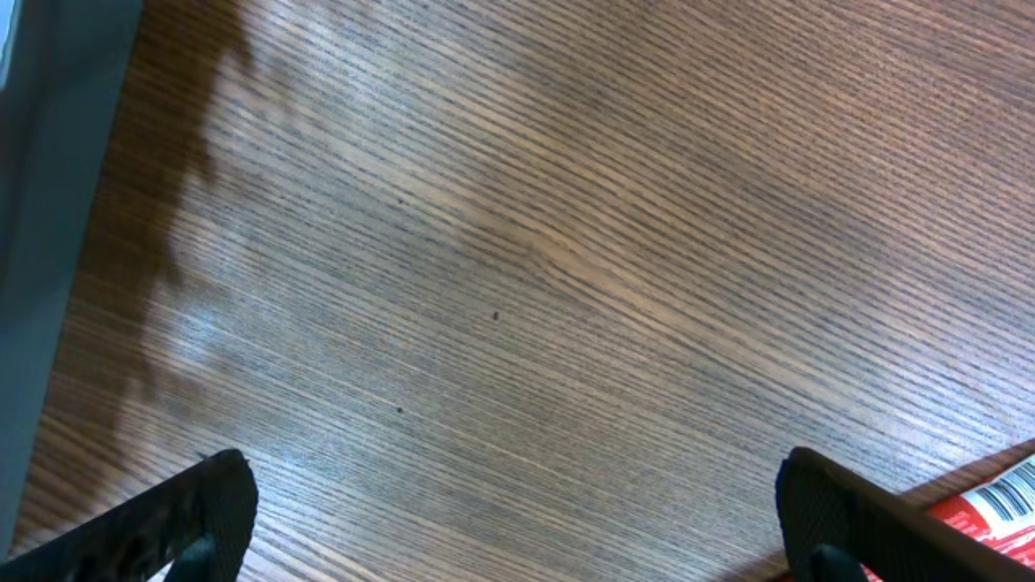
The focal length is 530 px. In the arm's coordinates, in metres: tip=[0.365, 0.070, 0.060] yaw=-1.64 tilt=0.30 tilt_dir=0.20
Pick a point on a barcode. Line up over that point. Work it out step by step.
Barcode: at (1008, 493)
Going straight down, the gripper lands at: (536, 360)
Error right in the image ≈ 0.144 m
Error up in the image ≈ -0.036 m
Image right, in the arm's axes = (cos(yaw), sin(yaw)) = (cos(-1.64), sin(-1.64)) = (-0.069, -0.998)
Image up, in the arm's axes = (-sin(yaw), cos(yaw)) = (0.998, -0.069)
Move = error right · image right + error up · image up = 0.144 · (-0.069, -0.998) + (-0.036) · (0.998, -0.069) = (-0.046, -0.141) m
Target = tip + move = (0.365, 0.070) + (-0.046, -0.141) = (0.319, -0.071) m
Distance to move = √((-0.046)² + (-0.141)²) = 0.148 m
Already lined up (within 0.02 m)? 0.148 ≥ 0.02, so no
